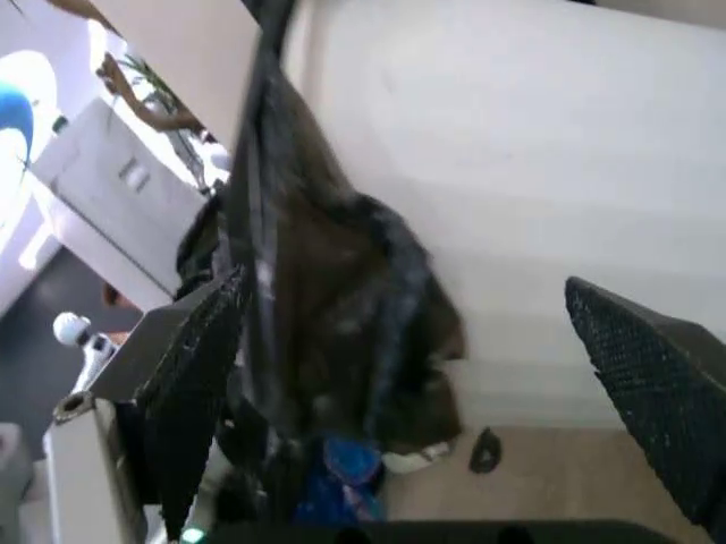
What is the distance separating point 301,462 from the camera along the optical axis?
75.3 centimetres

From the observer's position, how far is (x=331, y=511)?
783 millimetres

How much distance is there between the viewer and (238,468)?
28.81 inches

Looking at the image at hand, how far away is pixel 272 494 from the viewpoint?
0.740 m

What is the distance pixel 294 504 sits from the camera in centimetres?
75.8
